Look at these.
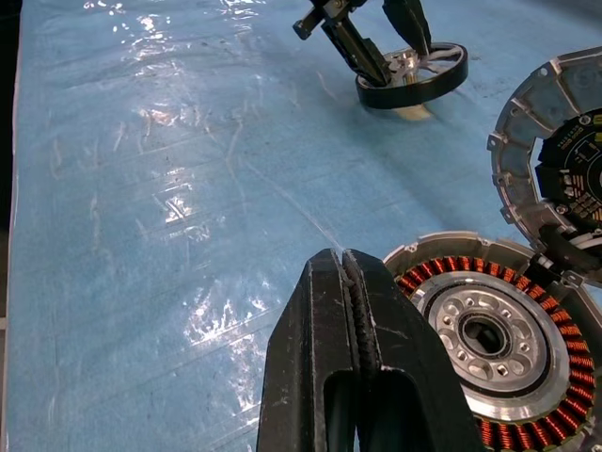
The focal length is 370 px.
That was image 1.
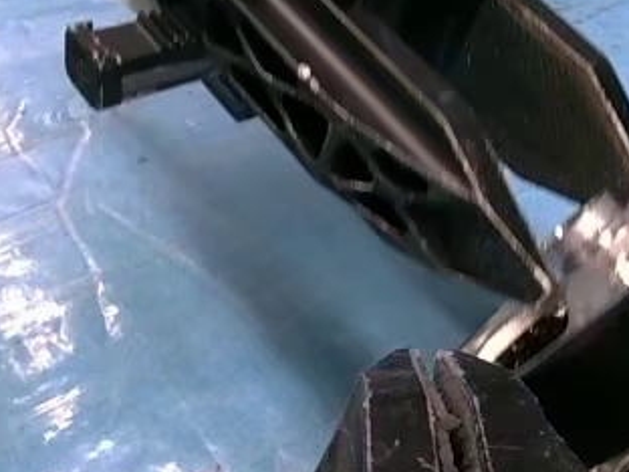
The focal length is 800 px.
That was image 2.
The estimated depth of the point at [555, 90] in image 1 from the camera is 12.3 cm.
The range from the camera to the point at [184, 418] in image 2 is 19.9 cm.
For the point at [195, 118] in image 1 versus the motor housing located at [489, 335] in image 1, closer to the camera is the motor housing located at [489, 335] in image 1.
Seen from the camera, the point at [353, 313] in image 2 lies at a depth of 22.4 cm.
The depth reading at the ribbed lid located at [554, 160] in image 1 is 14.0 cm.
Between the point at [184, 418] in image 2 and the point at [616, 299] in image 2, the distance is 13.3 cm.
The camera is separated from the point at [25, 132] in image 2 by 30.2 cm.
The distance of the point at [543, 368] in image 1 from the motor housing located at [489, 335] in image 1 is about 2.2 cm.
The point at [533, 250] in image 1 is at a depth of 16.0 cm.
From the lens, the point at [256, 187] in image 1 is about 23.8 cm away.
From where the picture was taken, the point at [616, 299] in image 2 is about 9.1 cm away.
